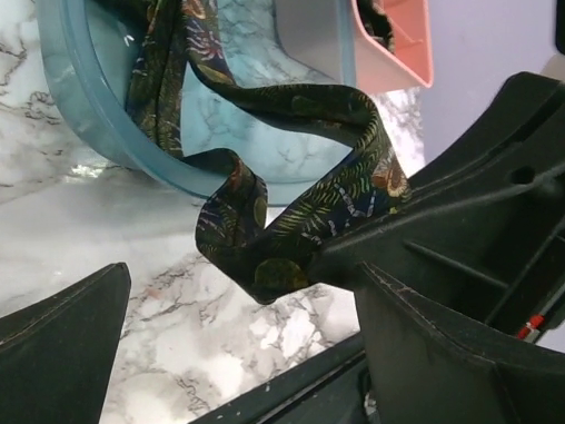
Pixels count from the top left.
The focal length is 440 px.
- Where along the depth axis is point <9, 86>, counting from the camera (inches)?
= 8.1
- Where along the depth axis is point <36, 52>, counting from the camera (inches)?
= 8.6
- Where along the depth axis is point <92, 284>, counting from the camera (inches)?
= 4.6
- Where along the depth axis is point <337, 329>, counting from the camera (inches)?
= 18.7
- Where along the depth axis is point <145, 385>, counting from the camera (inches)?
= 10.2
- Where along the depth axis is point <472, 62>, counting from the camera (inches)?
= 32.1
